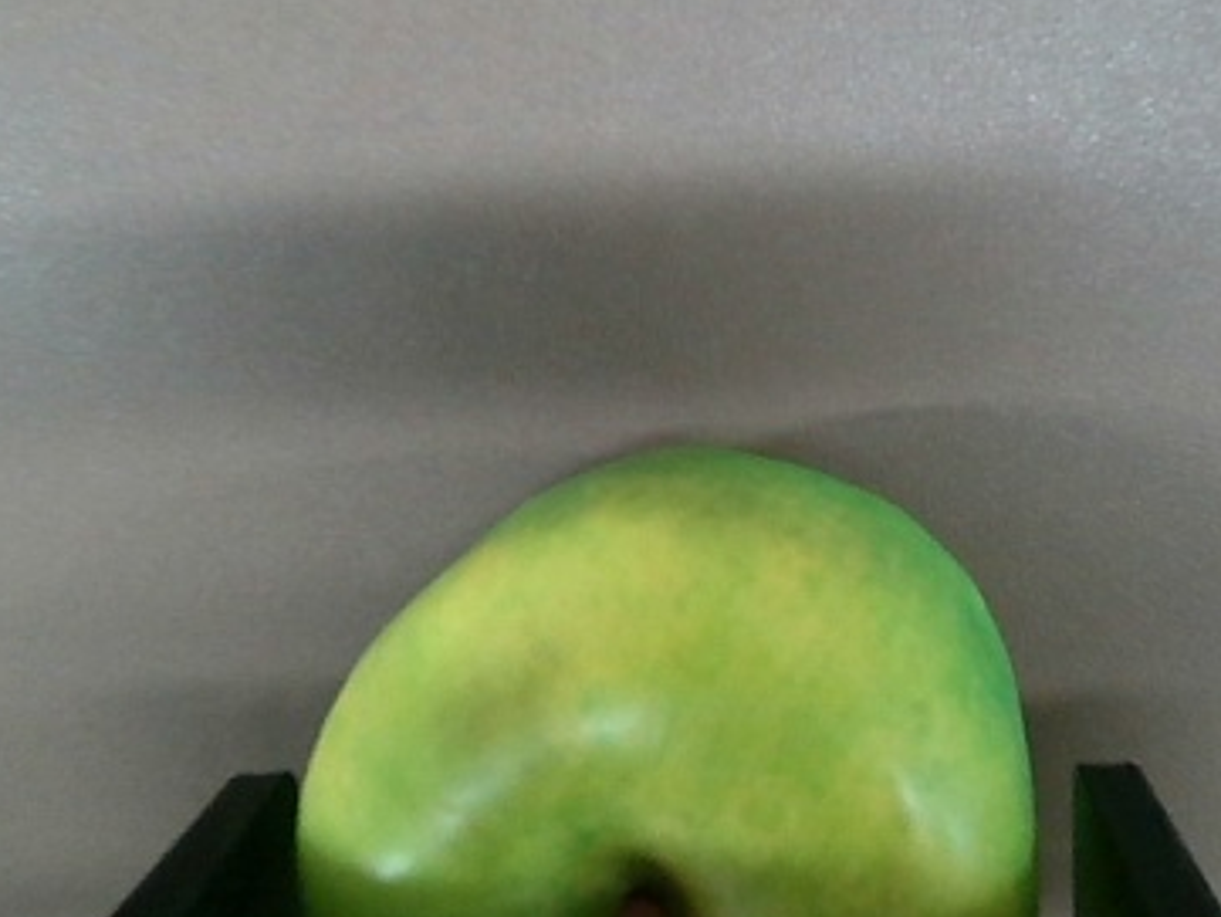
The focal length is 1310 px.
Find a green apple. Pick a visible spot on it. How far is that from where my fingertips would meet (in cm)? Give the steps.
Where the fingertips would meet: at (689, 793), depth ≈ 16.4 cm
Green apple: at (667, 800), depth ≈ 12.0 cm
Forward = object depth - fingertip depth = 12.0 - 16.4 = -4.4 cm
Right of the fingertips ≈ 0.1 cm
Down from the fingertips ≈ -1.5 cm
Straight-line distance = √(forward² + right² + down²) = √((-4.4)² + 0.1² + (-1.5)²) = 4.6 cm
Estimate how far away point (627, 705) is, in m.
0.121
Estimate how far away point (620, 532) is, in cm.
13.3
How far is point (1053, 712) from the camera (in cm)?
17.6
